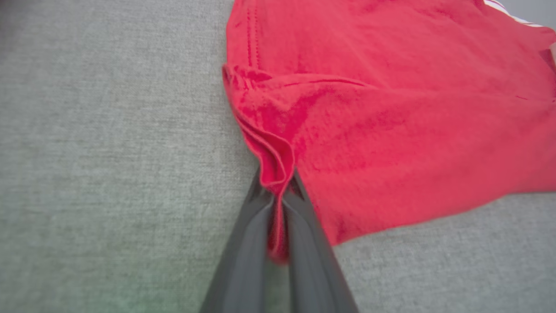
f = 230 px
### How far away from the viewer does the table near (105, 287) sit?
I'd estimate 7.5 centimetres.

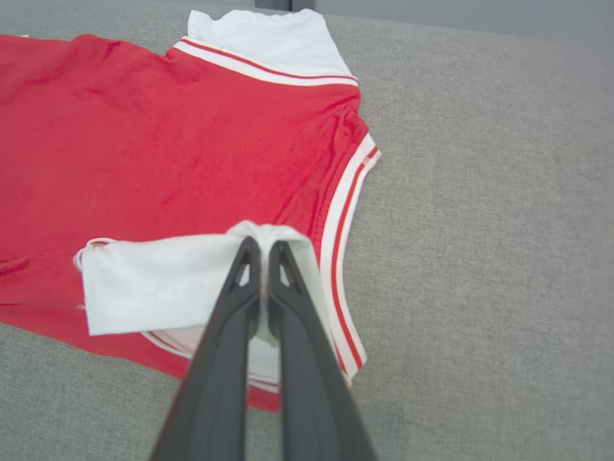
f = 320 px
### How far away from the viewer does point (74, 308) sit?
I'd estimate 18.2 centimetres.

